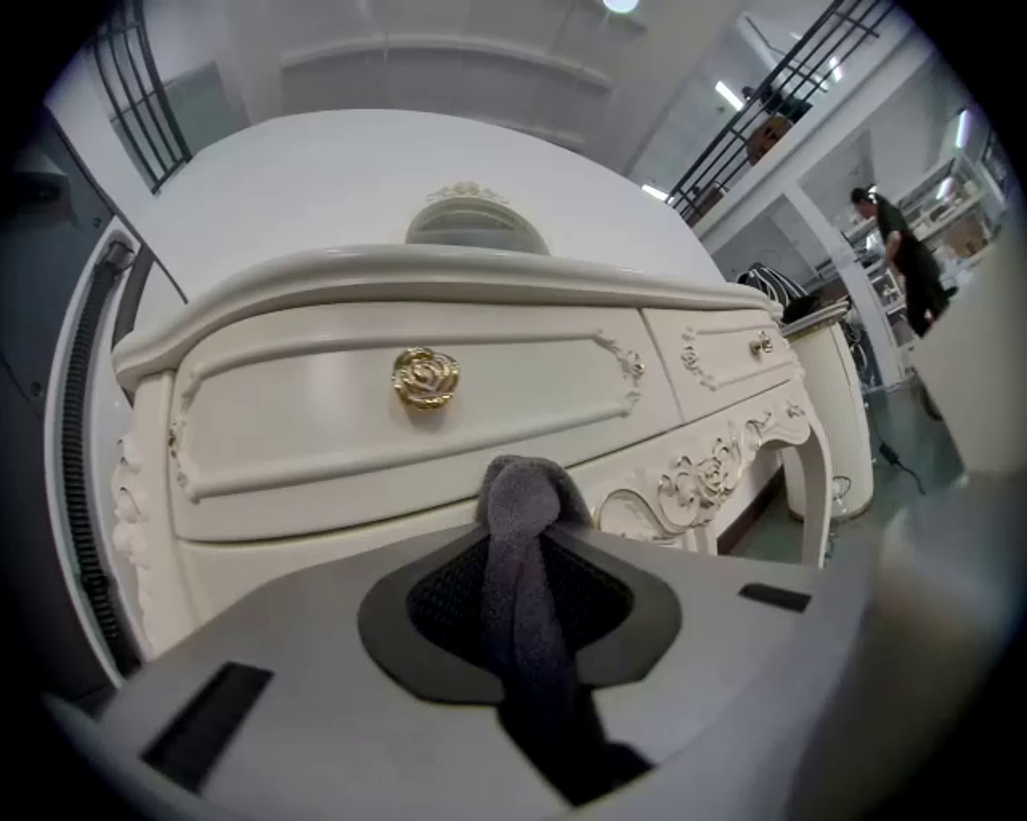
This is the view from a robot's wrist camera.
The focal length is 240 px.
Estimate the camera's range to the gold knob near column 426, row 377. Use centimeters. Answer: 10
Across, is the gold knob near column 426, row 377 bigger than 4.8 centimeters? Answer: Nope.
